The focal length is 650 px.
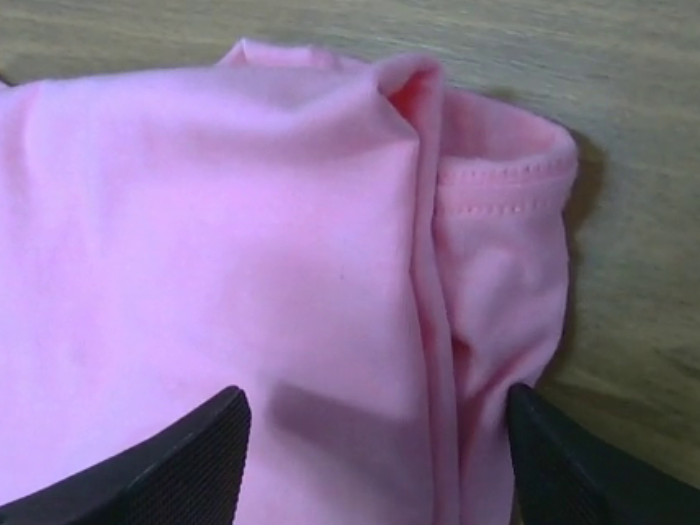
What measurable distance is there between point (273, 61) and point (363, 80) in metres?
0.05

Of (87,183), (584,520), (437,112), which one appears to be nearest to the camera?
(584,520)

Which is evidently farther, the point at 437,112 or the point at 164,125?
the point at 164,125

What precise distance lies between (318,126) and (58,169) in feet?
0.34

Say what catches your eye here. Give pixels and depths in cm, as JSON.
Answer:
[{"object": "t-shirt", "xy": [200, 247], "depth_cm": 16.8}]

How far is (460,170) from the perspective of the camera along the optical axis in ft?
0.43

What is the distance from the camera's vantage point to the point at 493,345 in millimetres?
140

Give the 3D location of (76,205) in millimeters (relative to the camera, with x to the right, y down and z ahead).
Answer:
(-81, -17, 199)

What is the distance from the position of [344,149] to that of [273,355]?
0.05 metres

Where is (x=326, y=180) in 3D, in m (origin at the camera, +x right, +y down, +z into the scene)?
(-0.005, -0.017, 0.141)

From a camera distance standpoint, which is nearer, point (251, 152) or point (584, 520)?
point (584, 520)

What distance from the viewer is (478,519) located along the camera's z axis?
14.8cm

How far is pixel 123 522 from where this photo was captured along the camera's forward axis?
84 mm

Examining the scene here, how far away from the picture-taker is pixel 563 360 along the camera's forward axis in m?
0.15

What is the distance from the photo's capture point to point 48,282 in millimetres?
206

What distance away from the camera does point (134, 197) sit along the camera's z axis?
180 millimetres

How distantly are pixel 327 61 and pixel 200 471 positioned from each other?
0.10 metres

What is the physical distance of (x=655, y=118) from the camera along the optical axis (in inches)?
5.26
